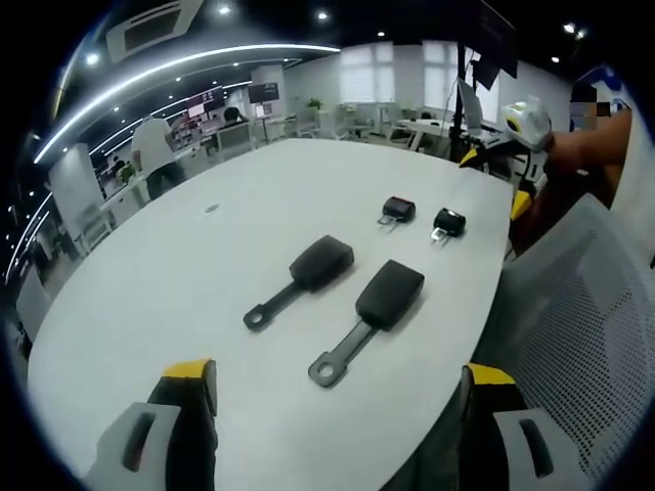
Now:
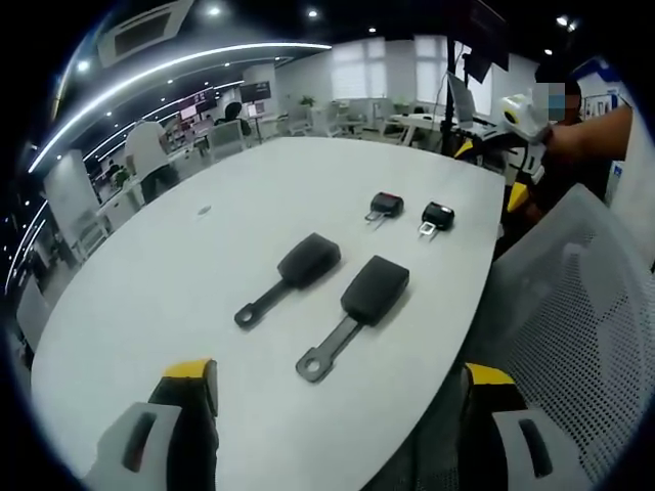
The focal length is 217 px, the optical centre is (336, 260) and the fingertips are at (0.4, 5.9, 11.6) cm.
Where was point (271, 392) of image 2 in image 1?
[281, 396]
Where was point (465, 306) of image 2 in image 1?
[477, 312]
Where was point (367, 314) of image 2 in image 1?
[383, 319]
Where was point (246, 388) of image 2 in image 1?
[254, 391]
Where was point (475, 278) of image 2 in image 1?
[486, 285]
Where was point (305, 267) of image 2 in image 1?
[318, 269]
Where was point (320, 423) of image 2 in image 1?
[332, 429]
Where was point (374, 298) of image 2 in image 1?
[389, 302]
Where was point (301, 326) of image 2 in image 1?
[313, 330]
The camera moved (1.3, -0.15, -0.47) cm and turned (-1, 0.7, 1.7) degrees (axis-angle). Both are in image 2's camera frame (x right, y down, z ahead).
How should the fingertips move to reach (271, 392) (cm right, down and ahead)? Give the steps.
In image 1: (281, 396)
Lens distortion: too large to triangulate
Depth by eye: about 16.8 cm
Right of the camera: about -6.0 cm
Down from the camera: about 12.1 cm
Offset = (right, down, depth) - fingertips = (-6.0, 12.1, 16.8) - (0.4, 5.9, 11.6) = (-6.4, 6.2, 5.2) cm
Between the fingers? no
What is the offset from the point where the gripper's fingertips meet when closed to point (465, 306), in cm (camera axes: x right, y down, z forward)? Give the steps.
In image 1: (477, 312)
Lens distortion: too large to triangulate
Depth by eye: about 22.0 cm
Right of the camera: about 15.2 cm
Down from the camera: about 5.4 cm
Offset = (right, down, depth) - fingertips = (15.2, 5.4, 22.0) - (0.4, 5.9, 11.6) = (14.8, -0.5, 10.4) cm
Between the fingers? no
